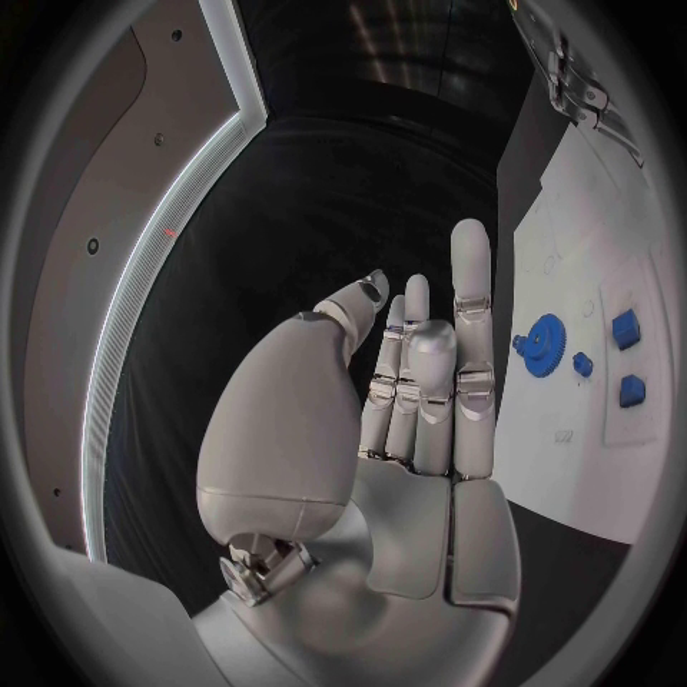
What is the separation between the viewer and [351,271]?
0.65 meters

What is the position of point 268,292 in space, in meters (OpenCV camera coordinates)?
(-0.291, -0.156, 0.686)

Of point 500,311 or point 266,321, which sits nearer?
point 500,311

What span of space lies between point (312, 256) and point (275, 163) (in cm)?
69.5

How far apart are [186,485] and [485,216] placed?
152.8cm

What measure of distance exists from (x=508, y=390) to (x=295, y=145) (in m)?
1.36

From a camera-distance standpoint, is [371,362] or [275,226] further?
[275,226]

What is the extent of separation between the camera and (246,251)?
763mm

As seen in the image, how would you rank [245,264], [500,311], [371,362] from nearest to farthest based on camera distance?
[500,311]
[371,362]
[245,264]

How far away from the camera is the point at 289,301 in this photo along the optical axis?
26.03 inches

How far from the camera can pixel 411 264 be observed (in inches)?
24.61

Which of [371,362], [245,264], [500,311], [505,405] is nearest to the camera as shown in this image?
[505,405]

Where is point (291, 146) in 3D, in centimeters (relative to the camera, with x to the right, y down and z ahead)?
(-33.8, -97.7, 93.4)

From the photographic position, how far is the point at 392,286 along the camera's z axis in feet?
2.02

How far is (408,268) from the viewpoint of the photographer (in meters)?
0.62

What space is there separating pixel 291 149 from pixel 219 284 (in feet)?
2.58

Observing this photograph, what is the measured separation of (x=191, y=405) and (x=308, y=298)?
23.93 inches

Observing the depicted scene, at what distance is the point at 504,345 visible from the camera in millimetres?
257

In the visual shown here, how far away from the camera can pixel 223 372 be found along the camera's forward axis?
0.64 metres

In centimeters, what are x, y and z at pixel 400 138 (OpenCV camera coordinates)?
(29.3, -90.1, 80.7)

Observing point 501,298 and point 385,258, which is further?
point 385,258

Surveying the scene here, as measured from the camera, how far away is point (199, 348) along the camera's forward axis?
69.1 centimetres

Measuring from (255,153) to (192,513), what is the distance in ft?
5.50
